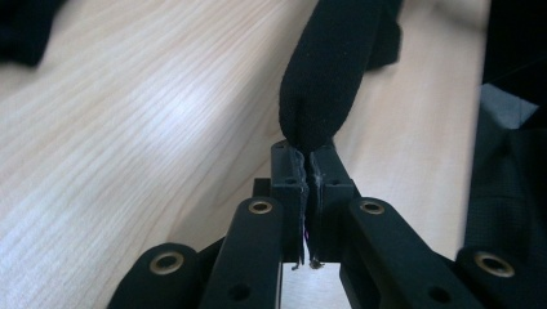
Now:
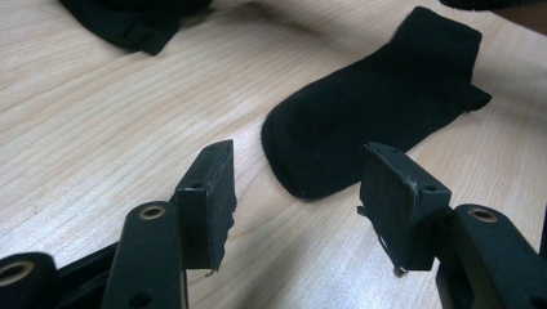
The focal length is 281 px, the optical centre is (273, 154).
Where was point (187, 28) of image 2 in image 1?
[75, 22]
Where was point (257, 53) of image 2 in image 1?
[170, 46]
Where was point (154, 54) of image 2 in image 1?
[32, 66]
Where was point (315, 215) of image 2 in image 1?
hidden
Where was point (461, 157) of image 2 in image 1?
[395, 137]
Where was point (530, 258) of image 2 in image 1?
on the gripper
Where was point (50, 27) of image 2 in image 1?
out of view
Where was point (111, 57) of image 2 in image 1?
out of view
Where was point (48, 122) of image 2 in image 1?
out of view
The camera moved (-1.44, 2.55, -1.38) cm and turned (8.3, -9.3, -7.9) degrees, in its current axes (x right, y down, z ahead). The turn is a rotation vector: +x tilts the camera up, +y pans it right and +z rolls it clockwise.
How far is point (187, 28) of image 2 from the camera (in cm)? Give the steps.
Same point in image 1: (75, 22)
Lens distortion: small
With the camera's turn undone = (75, 22) rotated by (-8.3, 9.3, 7.9) degrees = (159, 58)
Disparity in y = 58 - 28 = 30 px
Pixels from centre = 58 - 154 = -96 px
Depth = (focal length · move down - pixels from centre · move ahead) / disparity = (281 · 2.55 - (-96) · (-1.38)) / 30 = (716.55 - 132.48) / 30 = 584.07 / 30 = 19.5 cm
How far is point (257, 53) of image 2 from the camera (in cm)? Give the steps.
Same point in image 1: (170, 46)
Lens distortion: small
With the camera's turn undone = (170, 46) rotated by (-8.3, 9.3, 7.9) degrees = (234, 85)
Disparity in y = 85 - 53 = 32 px
Pixels from centre = 85 - 154 = -69 px
Depth = (focal length · move down - pixels from centre · move ahead) / disparity = (281 · 2.55 - (-69) · (-1.38)) / 32 = (716.55 - 95.22) / 32 = 621.33 / 32 = 19.4 cm
